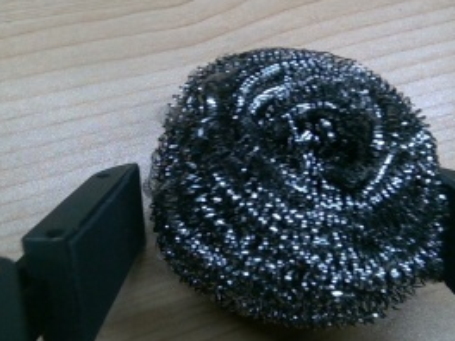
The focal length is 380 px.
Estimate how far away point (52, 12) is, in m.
0.132
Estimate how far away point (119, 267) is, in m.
0.080
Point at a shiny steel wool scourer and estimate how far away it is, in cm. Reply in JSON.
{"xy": [299, 207], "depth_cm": 6.8}
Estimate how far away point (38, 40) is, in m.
0.127
